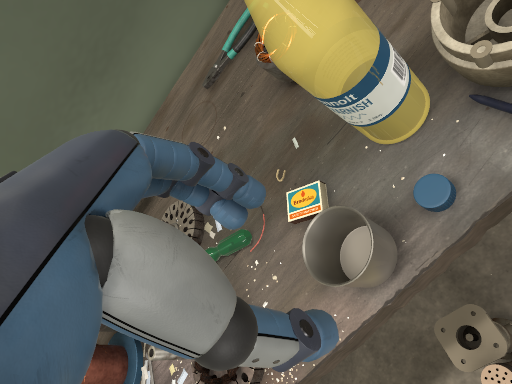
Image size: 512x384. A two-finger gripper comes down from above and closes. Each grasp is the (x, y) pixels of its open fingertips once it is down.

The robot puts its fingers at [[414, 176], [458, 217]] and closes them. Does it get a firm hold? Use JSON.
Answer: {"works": true}

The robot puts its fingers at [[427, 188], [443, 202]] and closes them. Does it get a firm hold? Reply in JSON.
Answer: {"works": false, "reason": "too_narrow"}

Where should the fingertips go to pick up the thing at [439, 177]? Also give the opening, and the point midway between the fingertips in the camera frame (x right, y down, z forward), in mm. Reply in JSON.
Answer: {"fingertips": [[416, 217], [458, 171]], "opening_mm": 56, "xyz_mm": [171, 3, 354]}

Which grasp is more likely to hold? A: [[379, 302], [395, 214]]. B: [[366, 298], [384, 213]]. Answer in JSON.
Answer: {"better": "B", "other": "slips"}

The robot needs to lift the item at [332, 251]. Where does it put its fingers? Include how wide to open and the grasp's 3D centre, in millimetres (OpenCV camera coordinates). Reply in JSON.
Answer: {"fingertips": [[338, 294], [365, 206]], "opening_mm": 90, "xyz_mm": [94, 57, 368]}

